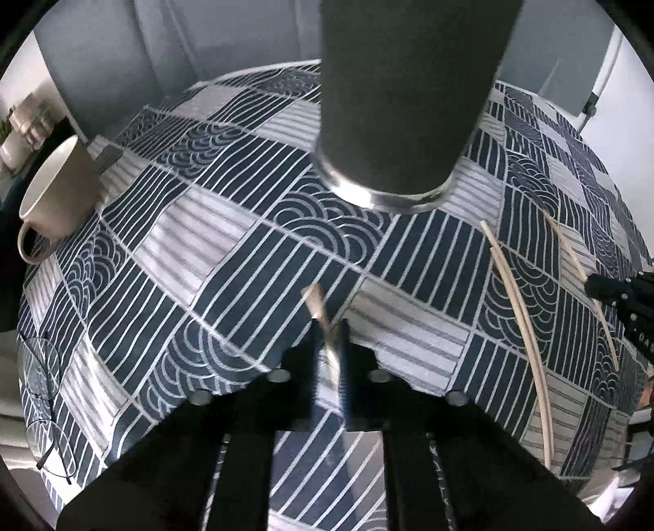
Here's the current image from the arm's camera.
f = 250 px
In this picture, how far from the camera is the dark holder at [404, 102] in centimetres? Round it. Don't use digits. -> Ten centimetres.
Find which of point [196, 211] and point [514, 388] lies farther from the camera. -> Point [196, 211].
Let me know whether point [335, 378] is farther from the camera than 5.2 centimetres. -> Yep.
